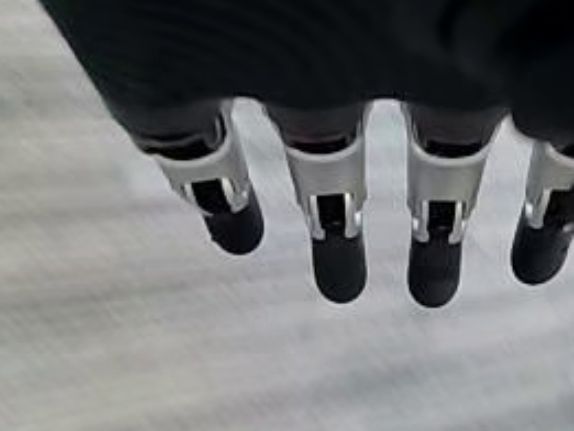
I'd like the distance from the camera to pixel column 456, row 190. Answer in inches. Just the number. 6.3
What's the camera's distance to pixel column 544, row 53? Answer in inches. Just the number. 2.4
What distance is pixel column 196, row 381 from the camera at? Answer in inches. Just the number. 21.2
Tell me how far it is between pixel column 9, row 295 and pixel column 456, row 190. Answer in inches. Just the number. 17.9
